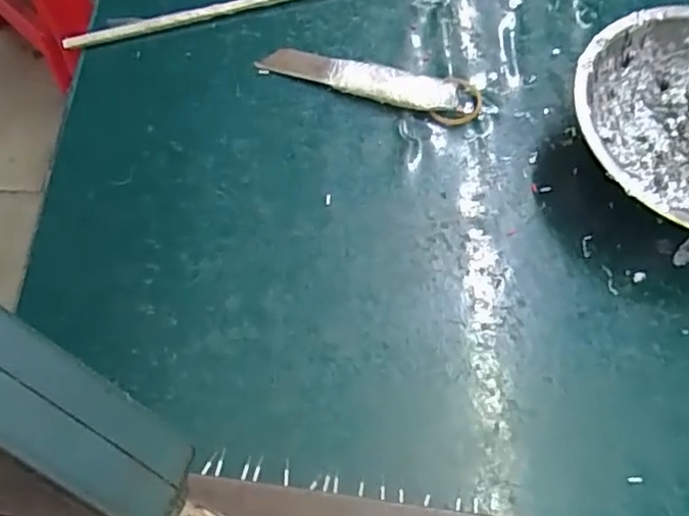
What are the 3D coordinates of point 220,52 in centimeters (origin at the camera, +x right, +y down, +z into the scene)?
(-6.8, -11.4, 34.7)

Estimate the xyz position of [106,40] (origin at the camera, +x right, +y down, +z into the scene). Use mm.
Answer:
(-131, -120, 343)

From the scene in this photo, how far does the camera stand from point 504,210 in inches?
12.24

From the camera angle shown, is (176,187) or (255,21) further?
(255,21)

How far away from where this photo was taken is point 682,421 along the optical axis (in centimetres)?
27.3

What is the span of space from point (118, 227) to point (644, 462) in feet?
0.815

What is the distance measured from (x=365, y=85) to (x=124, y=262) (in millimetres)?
151

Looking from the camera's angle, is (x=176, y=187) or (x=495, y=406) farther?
(x=176, y=187)

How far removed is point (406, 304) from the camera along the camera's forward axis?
288 millimetres

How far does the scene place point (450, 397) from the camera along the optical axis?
0.272 m

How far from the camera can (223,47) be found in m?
0.348

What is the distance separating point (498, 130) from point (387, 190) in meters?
0.068

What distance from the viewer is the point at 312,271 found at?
0.293 m

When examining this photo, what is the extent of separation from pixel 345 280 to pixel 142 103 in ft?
0.475

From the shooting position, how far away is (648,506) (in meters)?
0.256

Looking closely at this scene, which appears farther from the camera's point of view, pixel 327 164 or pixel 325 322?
pixel 327 164

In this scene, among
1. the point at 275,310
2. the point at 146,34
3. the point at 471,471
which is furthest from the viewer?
the point at 146,34

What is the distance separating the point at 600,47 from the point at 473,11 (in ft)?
0.269

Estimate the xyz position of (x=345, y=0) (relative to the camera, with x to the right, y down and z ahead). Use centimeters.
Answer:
(0.0, -14.8, 36.3)

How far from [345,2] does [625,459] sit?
0.897ft

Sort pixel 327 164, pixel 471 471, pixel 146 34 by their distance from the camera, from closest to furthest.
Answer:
pixel 471 471
pixel 327 164
pixel 146 34

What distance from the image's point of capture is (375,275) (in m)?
0.294

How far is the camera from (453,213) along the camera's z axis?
1.009ft
